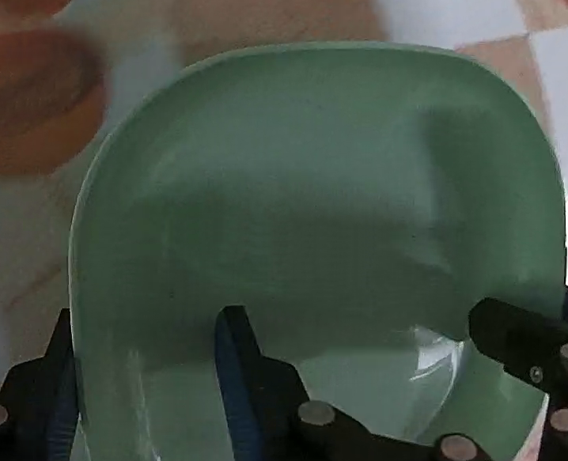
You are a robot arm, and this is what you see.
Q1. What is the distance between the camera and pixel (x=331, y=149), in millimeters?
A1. It's about 136 millimeters away.

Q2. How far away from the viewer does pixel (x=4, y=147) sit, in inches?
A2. 5.5 inches from the camera.

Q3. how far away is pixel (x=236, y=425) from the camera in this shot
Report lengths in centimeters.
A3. That's 9.6 centimeters.

